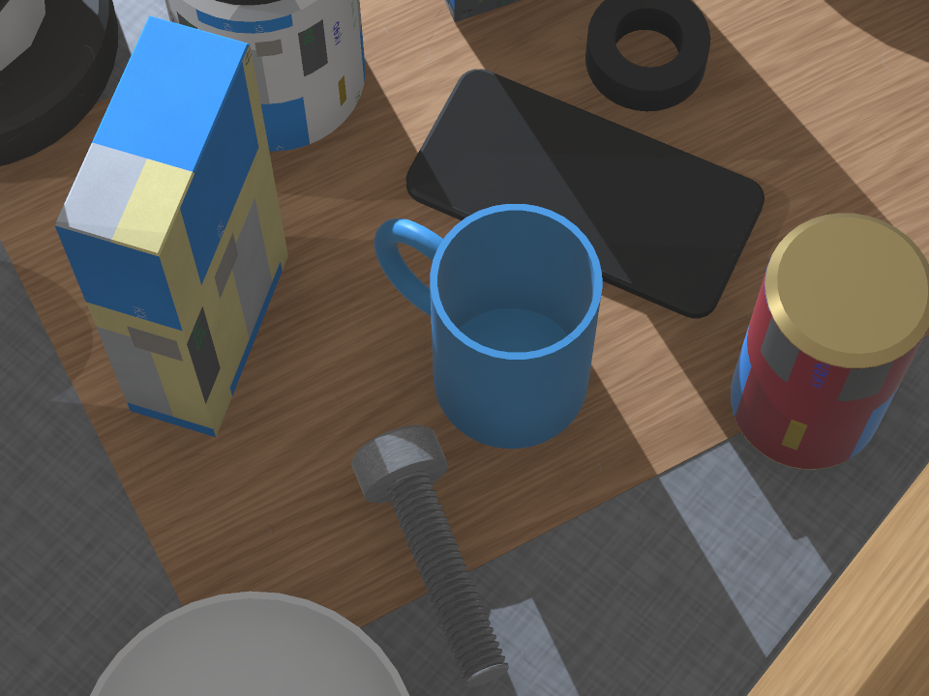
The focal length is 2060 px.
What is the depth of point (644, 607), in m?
0.867
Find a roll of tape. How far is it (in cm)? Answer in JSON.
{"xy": [641, 79], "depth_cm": 94.5}
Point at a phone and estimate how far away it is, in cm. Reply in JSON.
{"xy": [596, 180], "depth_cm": 93.7}
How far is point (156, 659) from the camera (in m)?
0.838
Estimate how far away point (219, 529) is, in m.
0.880
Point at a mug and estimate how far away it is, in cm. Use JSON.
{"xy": [505, 306], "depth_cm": 91.5}
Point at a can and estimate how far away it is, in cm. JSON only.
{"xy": [829, 339], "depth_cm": 78.1}
